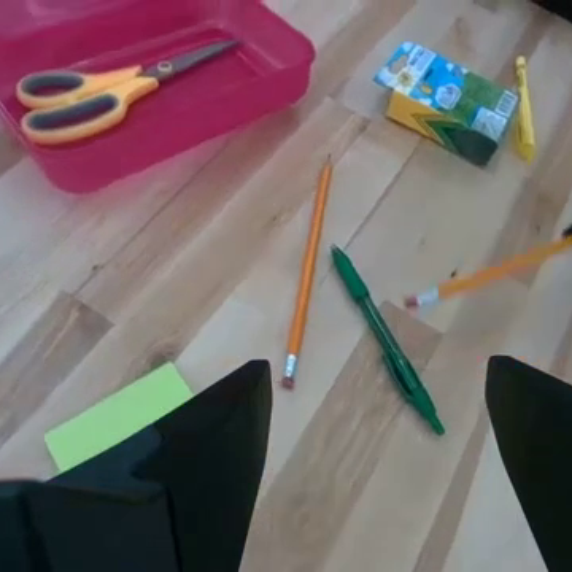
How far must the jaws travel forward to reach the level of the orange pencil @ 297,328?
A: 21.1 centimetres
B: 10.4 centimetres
A
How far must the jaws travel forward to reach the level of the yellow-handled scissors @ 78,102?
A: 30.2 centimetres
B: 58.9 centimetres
A
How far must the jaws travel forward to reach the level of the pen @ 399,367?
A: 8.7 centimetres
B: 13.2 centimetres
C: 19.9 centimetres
C
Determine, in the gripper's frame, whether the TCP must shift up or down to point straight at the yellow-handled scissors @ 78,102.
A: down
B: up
B
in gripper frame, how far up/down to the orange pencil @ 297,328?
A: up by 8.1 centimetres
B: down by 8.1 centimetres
B
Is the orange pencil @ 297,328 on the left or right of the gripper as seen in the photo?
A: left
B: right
A
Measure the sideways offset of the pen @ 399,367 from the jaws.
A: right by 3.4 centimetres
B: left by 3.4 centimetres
A
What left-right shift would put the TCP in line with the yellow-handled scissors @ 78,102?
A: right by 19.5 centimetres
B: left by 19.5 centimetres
B
